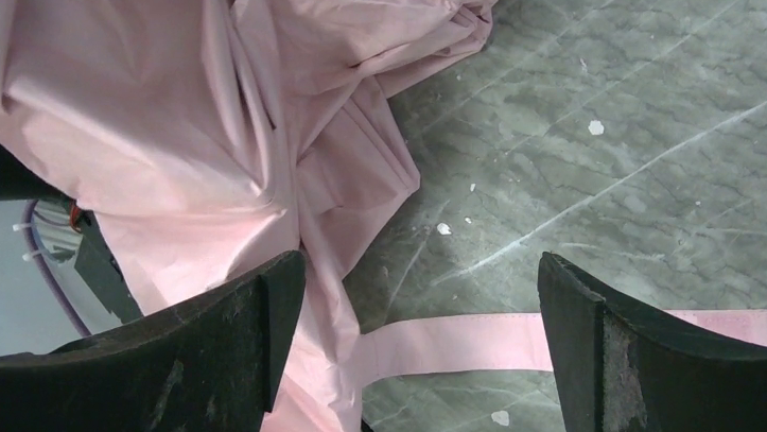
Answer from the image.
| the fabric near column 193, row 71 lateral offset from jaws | Left: 3.7 inches |
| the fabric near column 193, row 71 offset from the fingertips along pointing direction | 3.0 inches |
